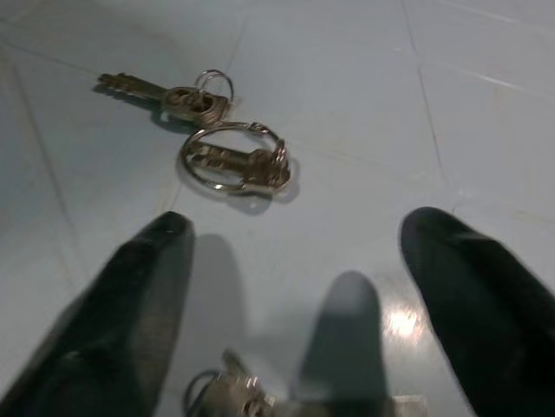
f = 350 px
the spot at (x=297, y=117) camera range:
15.3 centimetres
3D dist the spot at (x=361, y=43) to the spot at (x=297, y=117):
7.7 centimetres
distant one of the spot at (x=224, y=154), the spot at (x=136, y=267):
the spot at (x=224, y=154)
